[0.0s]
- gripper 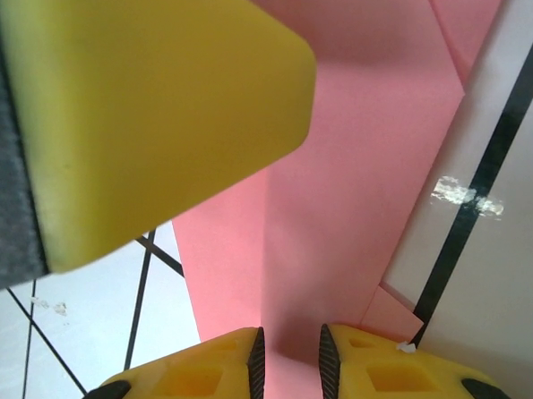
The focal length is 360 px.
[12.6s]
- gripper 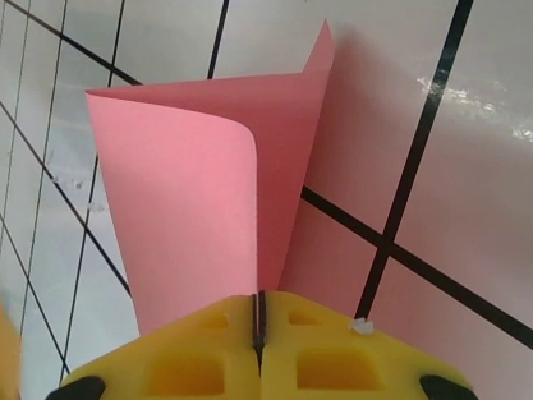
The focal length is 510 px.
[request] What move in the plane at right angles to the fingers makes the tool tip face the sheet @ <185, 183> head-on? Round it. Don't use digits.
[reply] Left: two centimetres, then up: zero centimetres
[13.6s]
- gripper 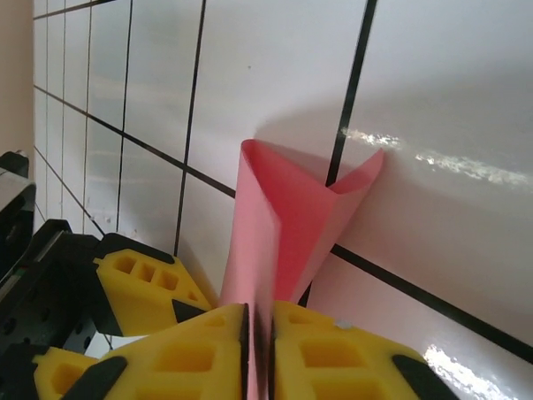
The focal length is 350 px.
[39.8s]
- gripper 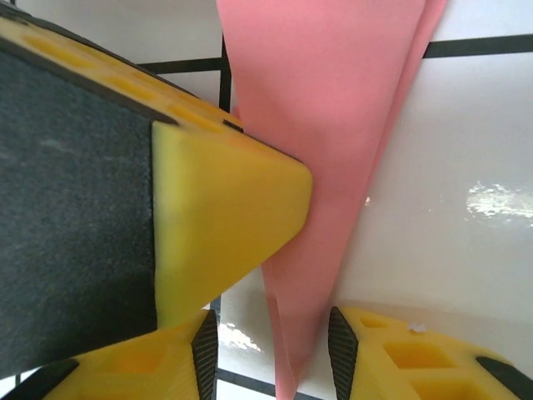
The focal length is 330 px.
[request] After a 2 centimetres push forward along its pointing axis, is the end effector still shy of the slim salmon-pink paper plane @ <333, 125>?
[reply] Nope
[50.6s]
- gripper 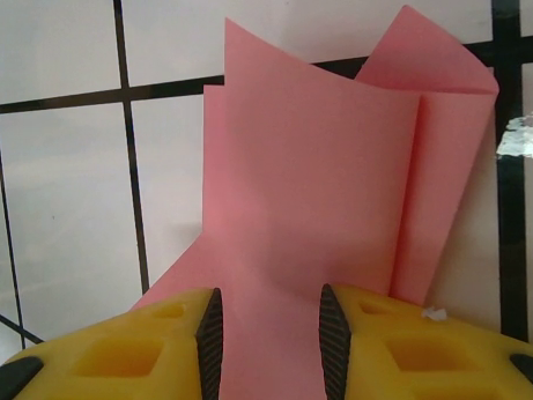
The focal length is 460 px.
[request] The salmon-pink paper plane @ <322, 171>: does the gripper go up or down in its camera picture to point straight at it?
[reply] Up
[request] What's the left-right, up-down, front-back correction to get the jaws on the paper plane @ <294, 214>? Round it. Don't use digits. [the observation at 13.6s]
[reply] Right: one centimetre, then up: one centimetre, then forward: four centimetres
